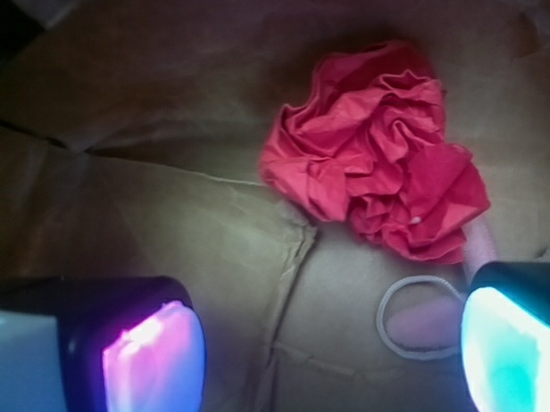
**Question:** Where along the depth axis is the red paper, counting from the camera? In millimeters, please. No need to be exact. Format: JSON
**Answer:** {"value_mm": 98}

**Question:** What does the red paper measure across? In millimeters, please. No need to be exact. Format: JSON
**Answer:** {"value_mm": 51}

